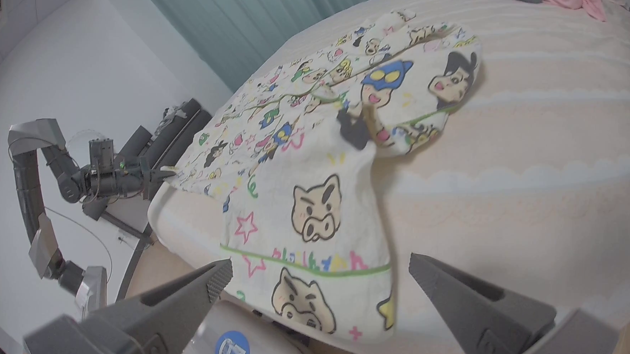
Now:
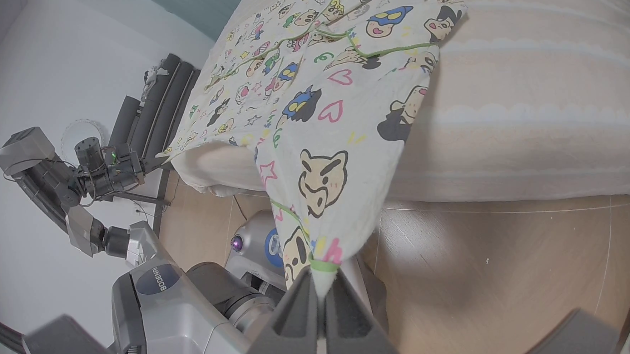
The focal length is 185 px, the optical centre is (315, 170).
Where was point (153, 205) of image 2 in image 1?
[137, 240]
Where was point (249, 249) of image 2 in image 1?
[201, 338]
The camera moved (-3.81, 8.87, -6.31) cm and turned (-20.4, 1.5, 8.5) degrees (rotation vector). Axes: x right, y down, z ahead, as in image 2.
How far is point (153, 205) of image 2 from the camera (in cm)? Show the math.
Same point in image 1: (137, 240)
Lens distortion: too large to triangulate
Depth ≈ 167.4 cm
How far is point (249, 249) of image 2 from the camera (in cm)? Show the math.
Same point in image 1: (201, 338)
Lens distortion: too large to triangulate
Depth ≈ 45.3 cm
